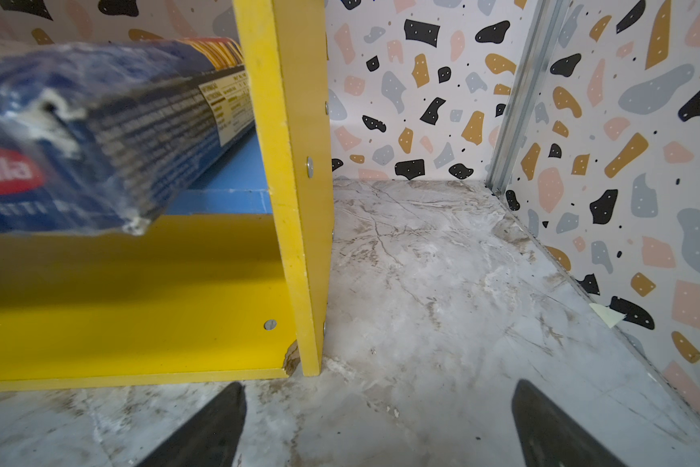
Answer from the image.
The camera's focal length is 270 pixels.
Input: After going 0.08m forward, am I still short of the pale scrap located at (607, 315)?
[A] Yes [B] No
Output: A
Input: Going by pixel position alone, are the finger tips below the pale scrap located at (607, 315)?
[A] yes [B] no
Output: A
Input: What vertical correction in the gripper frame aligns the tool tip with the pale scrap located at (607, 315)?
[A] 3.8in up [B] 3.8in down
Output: B
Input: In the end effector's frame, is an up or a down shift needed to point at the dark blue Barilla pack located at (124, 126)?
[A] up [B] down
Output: A
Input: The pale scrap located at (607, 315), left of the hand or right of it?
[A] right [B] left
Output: A
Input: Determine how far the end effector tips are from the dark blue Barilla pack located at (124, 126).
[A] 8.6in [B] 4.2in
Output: B
